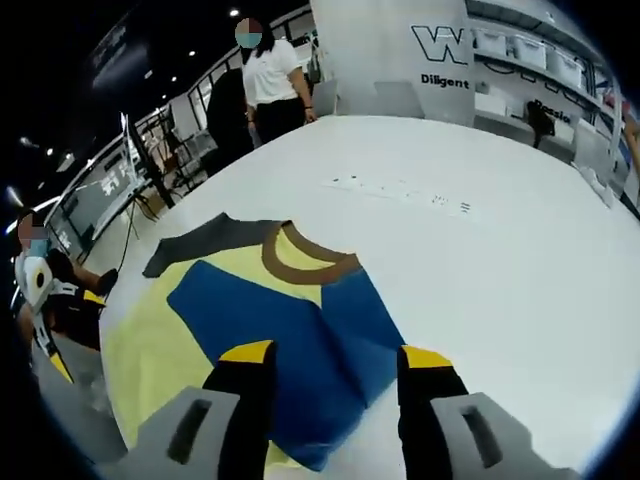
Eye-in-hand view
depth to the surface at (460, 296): 6.9in.
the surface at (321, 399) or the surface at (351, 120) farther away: The surface at (351, 120).
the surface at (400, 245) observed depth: 9.3in.
